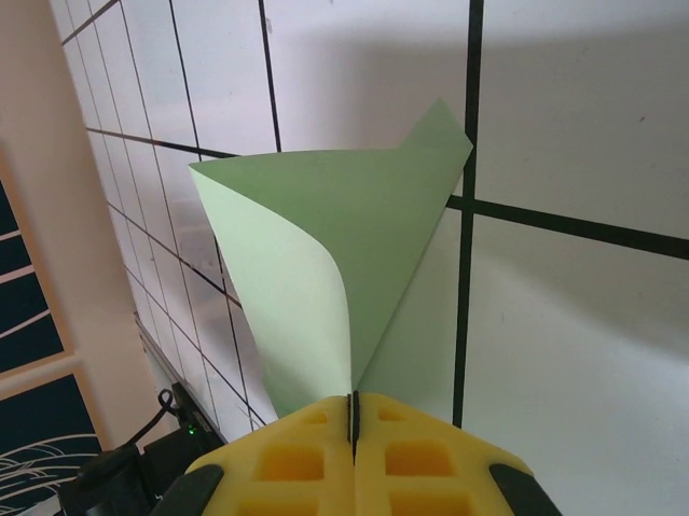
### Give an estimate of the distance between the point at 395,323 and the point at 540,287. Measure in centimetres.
6.2 centimetres

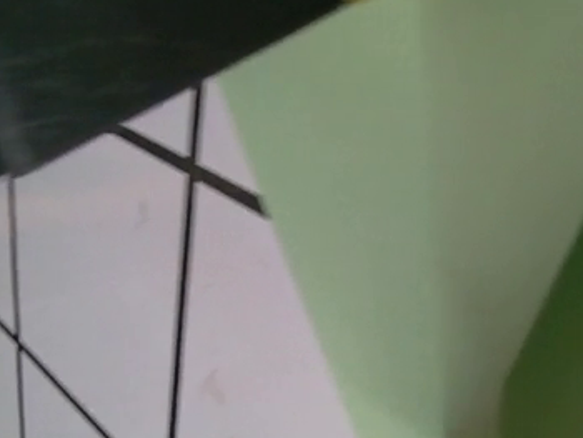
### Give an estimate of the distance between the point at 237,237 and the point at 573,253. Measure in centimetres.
7.6 centimetres

